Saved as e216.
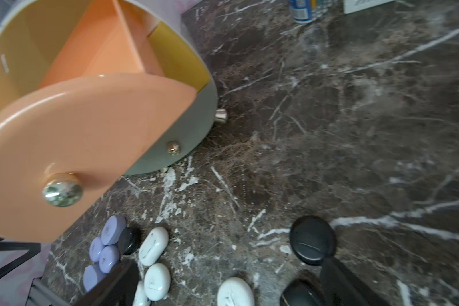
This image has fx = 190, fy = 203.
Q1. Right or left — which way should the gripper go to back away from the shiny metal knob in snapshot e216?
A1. right

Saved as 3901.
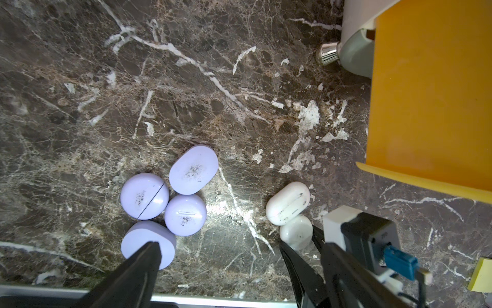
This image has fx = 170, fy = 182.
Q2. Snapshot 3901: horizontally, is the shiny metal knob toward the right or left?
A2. right

